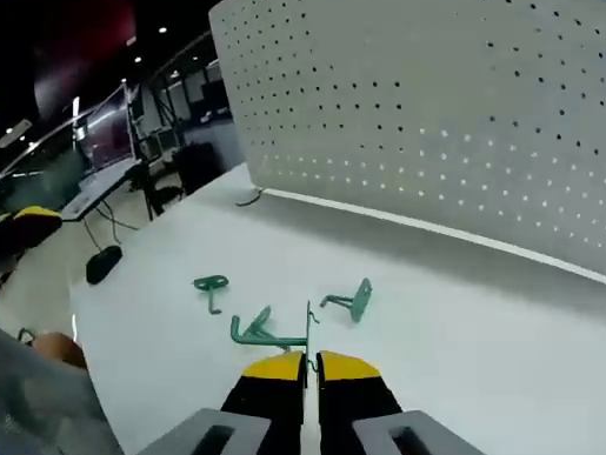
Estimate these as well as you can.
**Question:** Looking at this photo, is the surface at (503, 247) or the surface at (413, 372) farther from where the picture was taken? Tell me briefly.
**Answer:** The surface at (503, 247) is further away.

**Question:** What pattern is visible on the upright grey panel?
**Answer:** Rows of small holes

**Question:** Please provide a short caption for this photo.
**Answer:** Gripper near green hooks on a white table

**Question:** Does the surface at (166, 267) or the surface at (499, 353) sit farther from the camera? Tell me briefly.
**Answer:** The surface at (166, 267) is more distant.

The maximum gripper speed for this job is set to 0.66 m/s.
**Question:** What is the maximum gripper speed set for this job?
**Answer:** The maximum gripper speed is set to 0.66 m/s.

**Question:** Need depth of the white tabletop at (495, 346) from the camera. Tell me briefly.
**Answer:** Around 5.8 in.

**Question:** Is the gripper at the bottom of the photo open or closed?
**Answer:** Nearly closed

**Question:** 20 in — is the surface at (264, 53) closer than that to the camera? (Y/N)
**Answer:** Y

